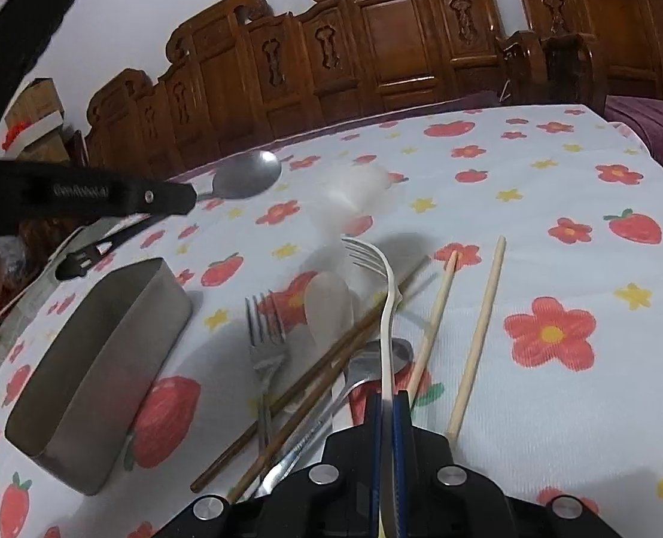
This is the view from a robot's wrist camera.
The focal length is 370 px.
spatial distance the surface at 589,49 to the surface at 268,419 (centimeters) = 79.1
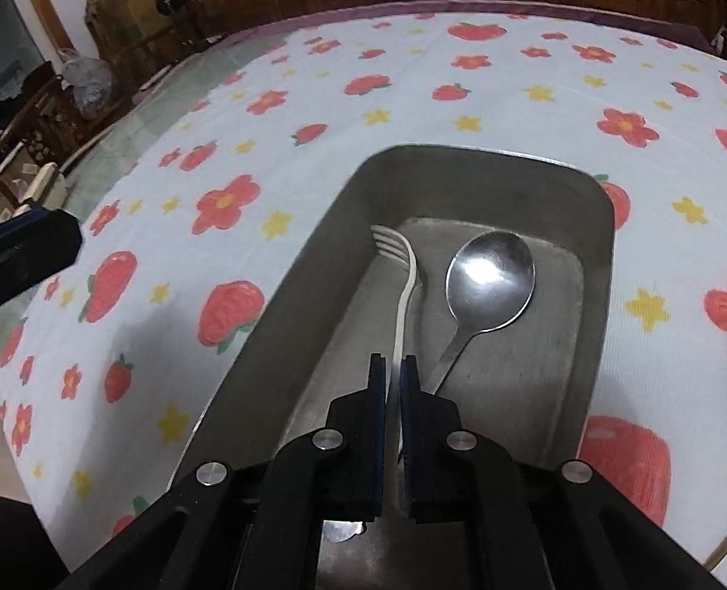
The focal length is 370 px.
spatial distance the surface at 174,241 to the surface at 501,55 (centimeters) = 38.3
